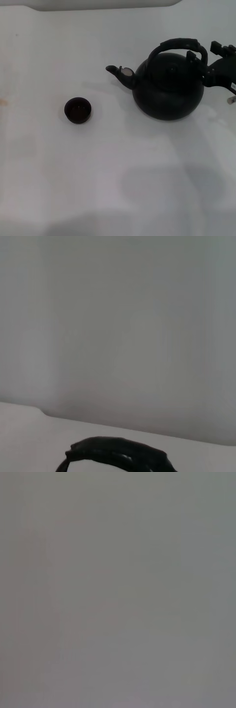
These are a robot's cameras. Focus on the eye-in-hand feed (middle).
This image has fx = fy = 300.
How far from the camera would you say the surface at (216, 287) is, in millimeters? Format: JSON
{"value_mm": 398}
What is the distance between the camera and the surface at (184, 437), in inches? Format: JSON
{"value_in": 19.4}
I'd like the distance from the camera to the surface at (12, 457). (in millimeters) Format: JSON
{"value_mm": 449}
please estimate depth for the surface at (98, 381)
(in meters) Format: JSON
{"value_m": 0.532}
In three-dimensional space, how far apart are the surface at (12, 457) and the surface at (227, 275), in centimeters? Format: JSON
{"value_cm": 39.7}
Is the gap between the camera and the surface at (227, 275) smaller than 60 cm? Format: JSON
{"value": true}
